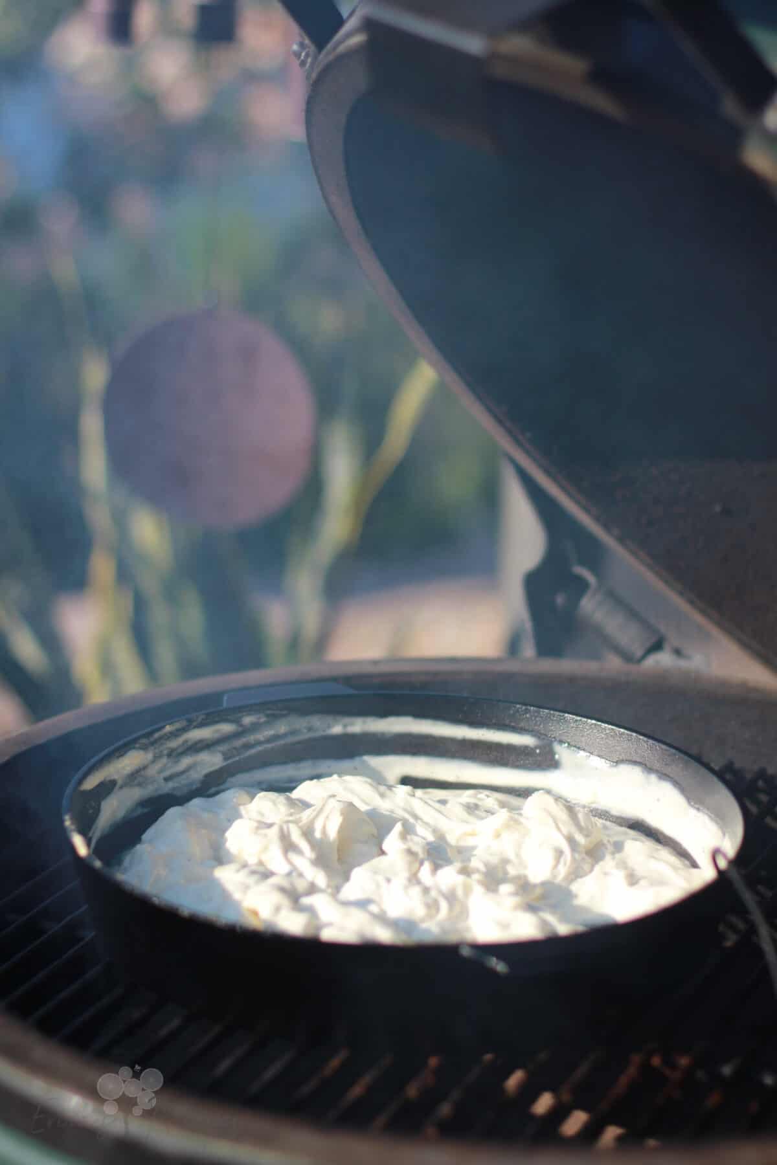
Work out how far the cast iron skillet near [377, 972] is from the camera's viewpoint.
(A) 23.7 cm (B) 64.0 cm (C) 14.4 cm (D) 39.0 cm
B
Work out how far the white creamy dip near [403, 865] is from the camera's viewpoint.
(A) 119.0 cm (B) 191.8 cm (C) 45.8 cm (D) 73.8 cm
D
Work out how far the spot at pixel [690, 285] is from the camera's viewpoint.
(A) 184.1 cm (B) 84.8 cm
B
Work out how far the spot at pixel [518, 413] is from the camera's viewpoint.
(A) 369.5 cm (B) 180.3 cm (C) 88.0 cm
C
